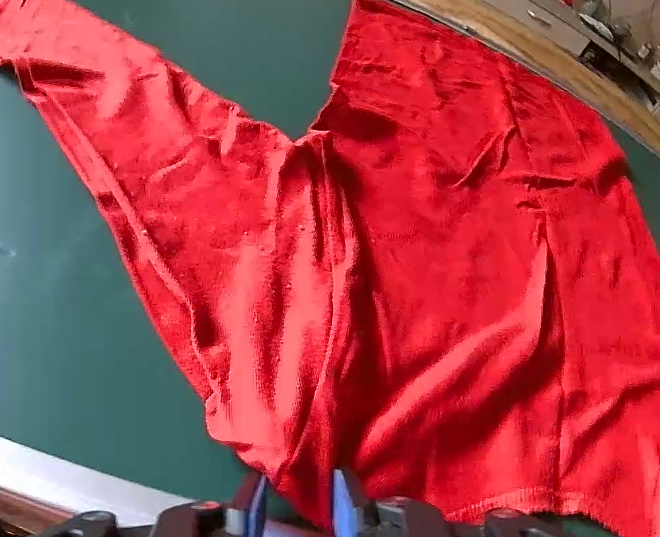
Give an estimate of the distance between pixel column 604, row 104 and the spot at column 405, row 244. I need it in mm. Just the number.
Answer:
613
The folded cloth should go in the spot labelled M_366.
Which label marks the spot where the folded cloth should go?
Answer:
M_366
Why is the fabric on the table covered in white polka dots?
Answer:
It isn't; the fabric is plain, with no polka dots.
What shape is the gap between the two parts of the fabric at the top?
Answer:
The gap is roughly V-shaped.
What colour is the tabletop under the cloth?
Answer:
The tabletop is dark green.
Find the distance between the spot at column 405, row 244 and the camera. I need it in mm. Just the number.
Answer:
260
